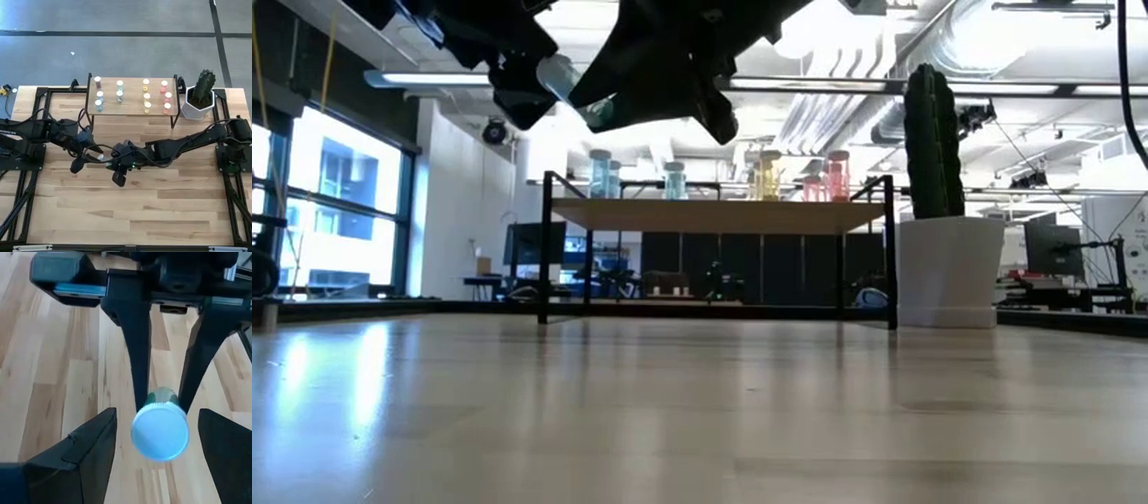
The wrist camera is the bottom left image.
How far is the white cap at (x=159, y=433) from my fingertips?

That's about 0.7 cm.

